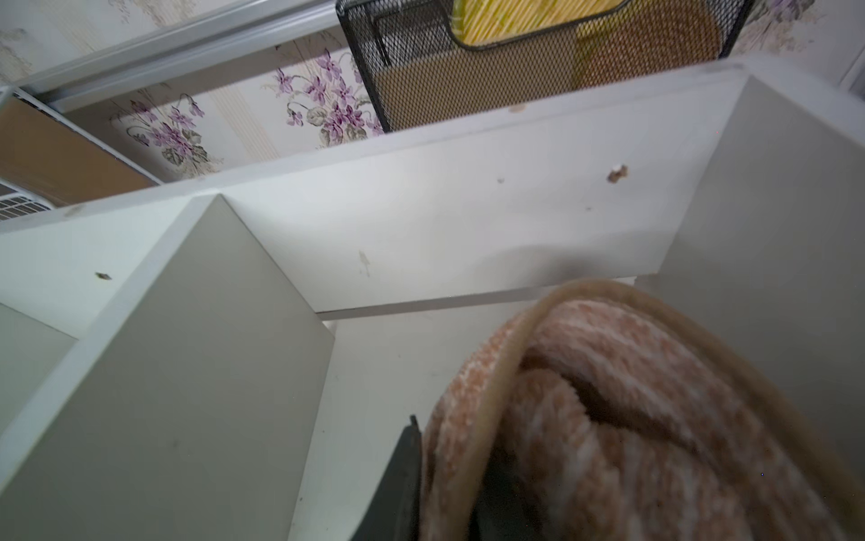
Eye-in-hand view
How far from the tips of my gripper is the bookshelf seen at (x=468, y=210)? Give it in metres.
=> 0.080 metres
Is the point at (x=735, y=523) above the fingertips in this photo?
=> no
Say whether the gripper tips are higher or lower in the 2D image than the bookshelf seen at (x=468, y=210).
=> lower
